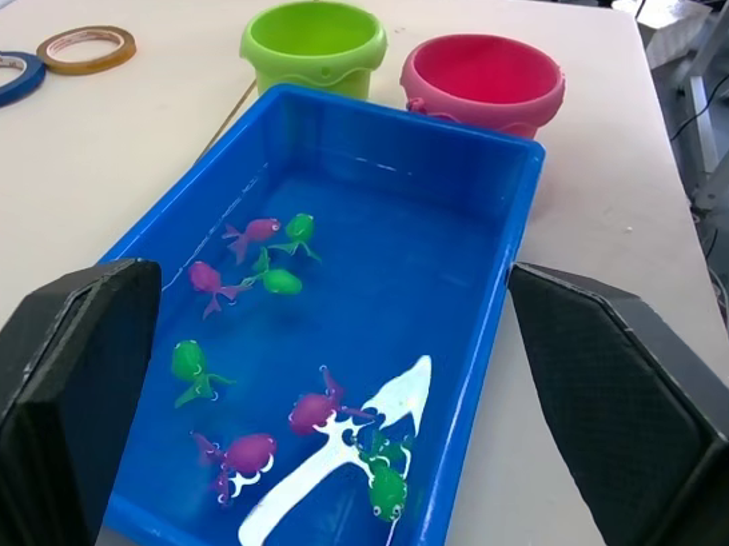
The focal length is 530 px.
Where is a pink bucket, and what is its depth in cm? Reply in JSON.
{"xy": [492, 82], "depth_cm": 41.5}
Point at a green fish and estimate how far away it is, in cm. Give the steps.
Position in the image: (190, 361)
Edge pixels: (199, 346), (205, 399)
Span in pixels = sqrt((205 - 199)**2 + (399 - 346)**2) = 53 px
Physical span ~ 2.8 cm
Depth = focal length * physical span / span in pixels = 530 * 2.8 / 53 = 28.0 cm
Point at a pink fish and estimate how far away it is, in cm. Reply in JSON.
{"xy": [261, 228], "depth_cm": 35.4}
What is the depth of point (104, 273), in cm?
8.0
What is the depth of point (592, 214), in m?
0.400
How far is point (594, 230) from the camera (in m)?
0.389
